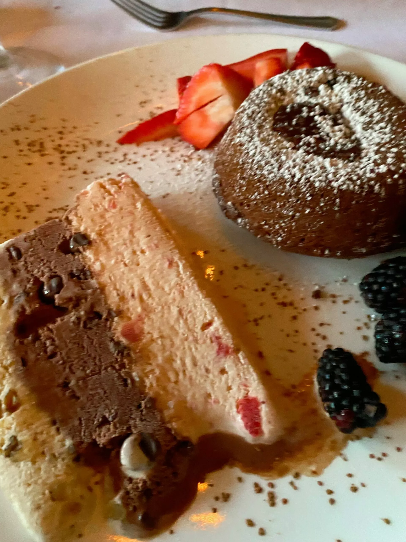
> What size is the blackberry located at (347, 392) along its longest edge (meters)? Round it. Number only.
0.03
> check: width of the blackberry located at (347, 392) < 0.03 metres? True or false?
true
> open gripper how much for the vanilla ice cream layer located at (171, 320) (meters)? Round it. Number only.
0.03
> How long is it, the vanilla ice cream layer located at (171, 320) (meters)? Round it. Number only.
0.10
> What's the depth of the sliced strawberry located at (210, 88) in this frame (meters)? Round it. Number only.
0.26
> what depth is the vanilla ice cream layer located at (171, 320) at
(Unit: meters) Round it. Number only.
0.21
